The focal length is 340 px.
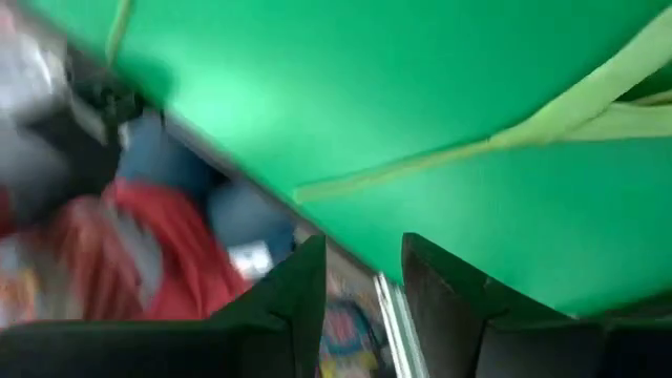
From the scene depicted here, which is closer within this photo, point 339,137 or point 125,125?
point 339,137

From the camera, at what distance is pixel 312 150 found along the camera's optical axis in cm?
25.6

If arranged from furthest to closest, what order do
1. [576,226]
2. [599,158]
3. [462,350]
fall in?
1. [576,226]
2. [599,158]
3. [462,350]

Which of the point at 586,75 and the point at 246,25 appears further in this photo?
the point at 246,25

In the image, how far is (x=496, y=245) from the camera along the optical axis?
8.58 inches

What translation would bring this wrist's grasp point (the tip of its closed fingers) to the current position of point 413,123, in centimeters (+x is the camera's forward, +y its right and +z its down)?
(8.9, 3.5, -5.6)

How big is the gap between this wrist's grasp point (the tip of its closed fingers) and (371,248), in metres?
0.184

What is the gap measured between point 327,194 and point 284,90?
89mm

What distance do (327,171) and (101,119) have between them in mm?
239

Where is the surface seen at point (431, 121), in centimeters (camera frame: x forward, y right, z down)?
(19.1, 5.4, -3.7)

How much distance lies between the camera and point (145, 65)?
311 millimetres

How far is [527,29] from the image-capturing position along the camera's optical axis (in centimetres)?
14.3

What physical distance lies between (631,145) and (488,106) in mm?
61

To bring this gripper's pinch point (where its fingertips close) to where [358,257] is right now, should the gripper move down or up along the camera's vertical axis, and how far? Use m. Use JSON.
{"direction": "down", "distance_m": 0.045}

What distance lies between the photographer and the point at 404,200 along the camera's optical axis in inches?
9.31

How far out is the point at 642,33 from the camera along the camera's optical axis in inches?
4.90

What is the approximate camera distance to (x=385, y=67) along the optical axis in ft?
0.613

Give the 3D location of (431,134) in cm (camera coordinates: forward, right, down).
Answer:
(19.6, 5.5, -3.0)

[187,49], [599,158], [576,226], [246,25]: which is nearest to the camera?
[599,158]

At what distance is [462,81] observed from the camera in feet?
0.557

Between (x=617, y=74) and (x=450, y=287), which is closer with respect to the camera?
(x=450, y=287)

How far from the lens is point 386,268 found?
0.967 feet

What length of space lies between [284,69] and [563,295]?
22.9cm

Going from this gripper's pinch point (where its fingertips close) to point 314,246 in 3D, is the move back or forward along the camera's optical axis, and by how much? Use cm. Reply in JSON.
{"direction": "back", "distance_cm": 2.0}

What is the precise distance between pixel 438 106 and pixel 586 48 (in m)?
0.067

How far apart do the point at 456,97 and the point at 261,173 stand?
189 millimetres

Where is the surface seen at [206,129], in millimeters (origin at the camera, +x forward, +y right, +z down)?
(316, -119, -54)
